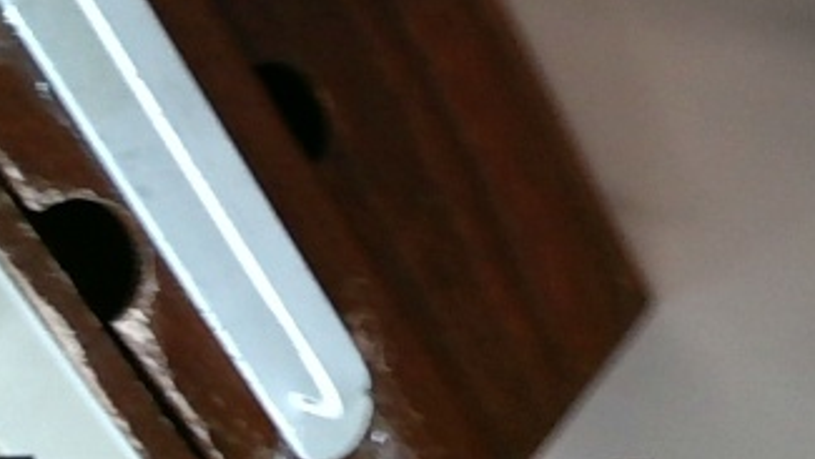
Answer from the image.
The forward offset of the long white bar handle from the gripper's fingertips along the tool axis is 12.0 cm.
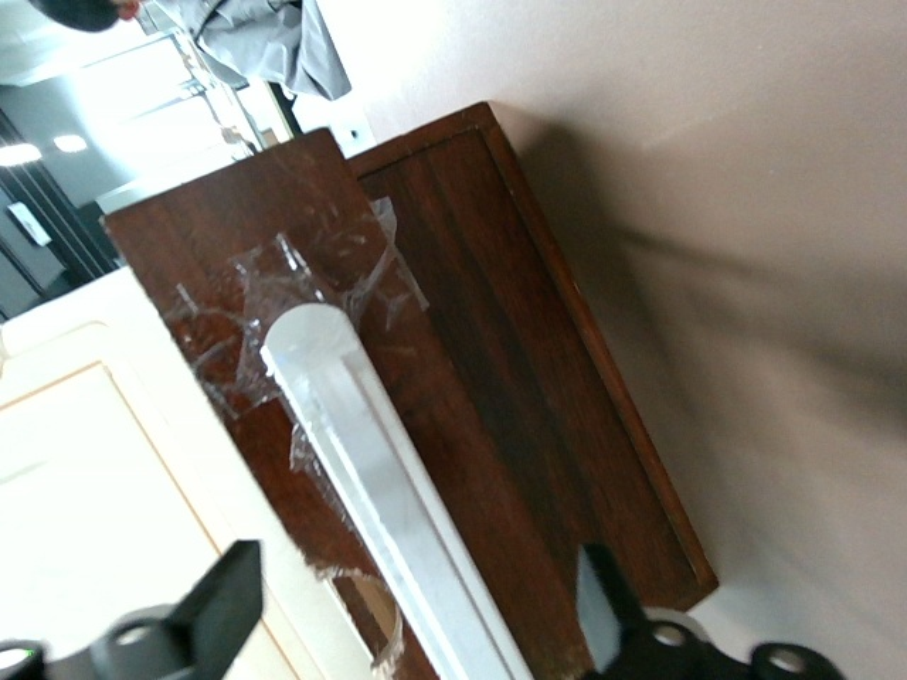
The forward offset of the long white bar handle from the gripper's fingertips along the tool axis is 1.1 cm.
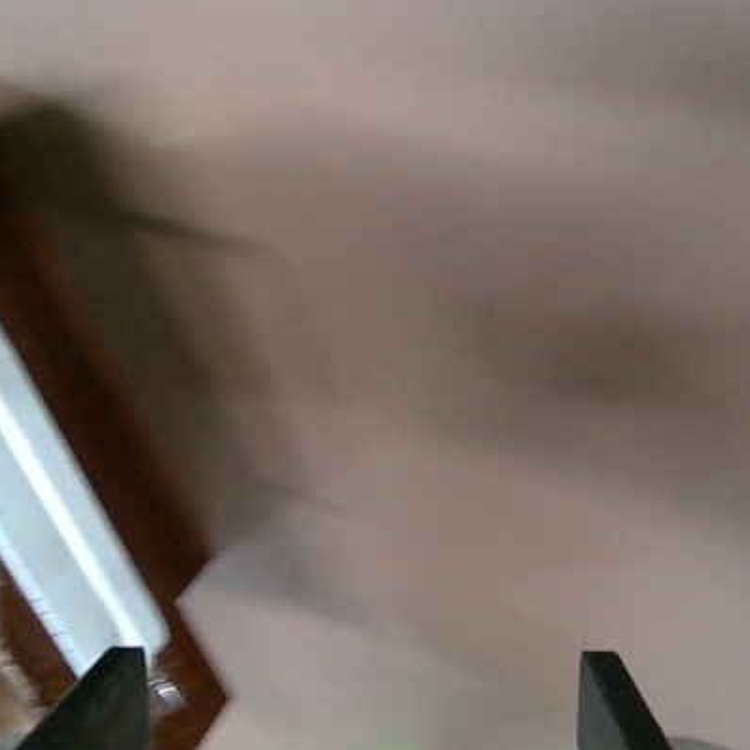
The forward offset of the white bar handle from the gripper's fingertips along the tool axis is 11.5 cm.
